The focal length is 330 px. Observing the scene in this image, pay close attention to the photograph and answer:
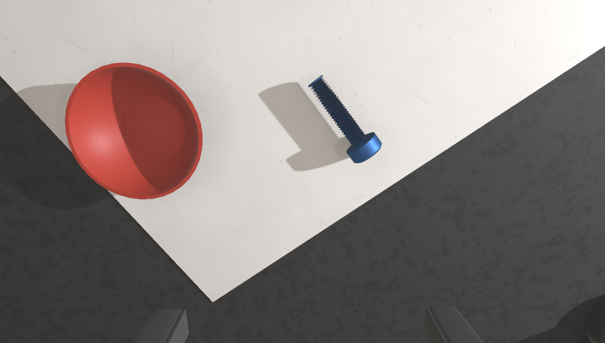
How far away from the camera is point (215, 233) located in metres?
0.337

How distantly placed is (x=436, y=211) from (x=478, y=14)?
180mm

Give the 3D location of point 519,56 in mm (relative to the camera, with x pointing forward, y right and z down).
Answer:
(284, 188, -100)

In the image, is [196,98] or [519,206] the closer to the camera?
[196,98]

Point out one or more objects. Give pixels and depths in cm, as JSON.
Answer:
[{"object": "bolt", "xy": [347, 123], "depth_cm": 28.1}, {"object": "bowl", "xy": [133, 131], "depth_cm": 30.5}]

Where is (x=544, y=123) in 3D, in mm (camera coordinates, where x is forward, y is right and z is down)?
(302, 224, -44)

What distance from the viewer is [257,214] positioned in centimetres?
33.0

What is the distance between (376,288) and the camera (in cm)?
35.4

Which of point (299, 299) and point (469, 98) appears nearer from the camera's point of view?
point (469, 98)

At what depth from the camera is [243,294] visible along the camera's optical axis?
35.9 centimetres

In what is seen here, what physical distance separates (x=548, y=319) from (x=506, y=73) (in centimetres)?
27.5

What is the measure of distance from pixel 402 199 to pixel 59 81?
13.40 inches

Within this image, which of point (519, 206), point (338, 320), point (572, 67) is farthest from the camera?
point (338, 320)

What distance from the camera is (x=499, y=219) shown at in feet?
1.078

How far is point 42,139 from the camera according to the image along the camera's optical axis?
31.5cm

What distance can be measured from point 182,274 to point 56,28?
0.260 m

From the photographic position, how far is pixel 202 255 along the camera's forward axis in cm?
34.4

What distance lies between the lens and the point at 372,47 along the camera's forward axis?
28.4 cm
